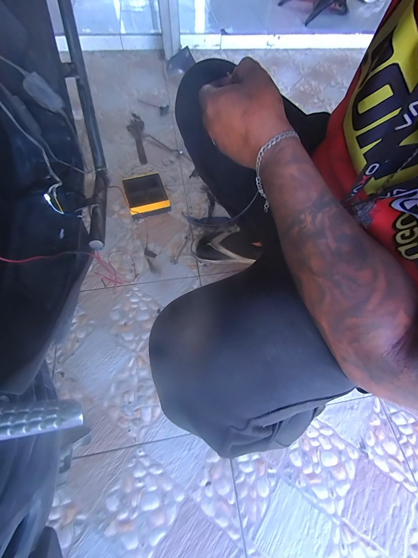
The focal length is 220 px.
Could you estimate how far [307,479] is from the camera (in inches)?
18.71

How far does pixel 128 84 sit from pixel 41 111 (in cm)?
96.2

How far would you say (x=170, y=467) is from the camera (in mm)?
477

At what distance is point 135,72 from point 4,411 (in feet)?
5.48

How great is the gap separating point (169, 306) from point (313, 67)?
6.296 feet

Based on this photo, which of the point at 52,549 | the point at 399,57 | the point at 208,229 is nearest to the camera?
the point at 399,57

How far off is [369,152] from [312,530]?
0.65 m

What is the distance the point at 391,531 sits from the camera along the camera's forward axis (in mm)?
444

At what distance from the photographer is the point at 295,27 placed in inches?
55.63

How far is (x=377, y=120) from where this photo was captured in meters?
0.19

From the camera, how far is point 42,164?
1.618ft

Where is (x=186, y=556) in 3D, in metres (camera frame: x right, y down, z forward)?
(-0.042, 0.518, 0.415)

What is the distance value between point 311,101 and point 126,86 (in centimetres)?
99.1

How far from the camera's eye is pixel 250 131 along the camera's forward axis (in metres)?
0.23

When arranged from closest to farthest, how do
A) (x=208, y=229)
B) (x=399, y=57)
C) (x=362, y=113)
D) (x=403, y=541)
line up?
(x=399, y=57) → (x=362, y=113) → (x=403, y=541) → (x=208, y=229)

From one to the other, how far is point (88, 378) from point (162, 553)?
0.36m

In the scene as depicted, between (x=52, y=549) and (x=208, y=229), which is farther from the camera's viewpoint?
(x=208, y=229)

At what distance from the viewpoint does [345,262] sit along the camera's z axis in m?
0.18

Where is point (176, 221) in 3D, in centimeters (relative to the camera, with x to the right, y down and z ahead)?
(-11.4, -19.9, 77.3)

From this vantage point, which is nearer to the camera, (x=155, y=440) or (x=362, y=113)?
(x=362, y=113)

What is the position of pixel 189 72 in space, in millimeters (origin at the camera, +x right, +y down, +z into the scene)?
(-30, -316, 341)

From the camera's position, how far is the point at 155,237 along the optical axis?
73.8 cm

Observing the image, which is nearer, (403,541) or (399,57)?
(399,57)
